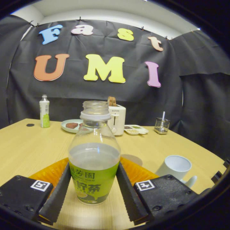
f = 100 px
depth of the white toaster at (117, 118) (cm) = 51.0
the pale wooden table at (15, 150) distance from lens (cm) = 20.2
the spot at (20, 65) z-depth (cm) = 51.0
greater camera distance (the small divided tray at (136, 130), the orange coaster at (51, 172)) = small divided tray
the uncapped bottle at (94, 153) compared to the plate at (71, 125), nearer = uncapped bottle
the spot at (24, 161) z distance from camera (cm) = 17.6
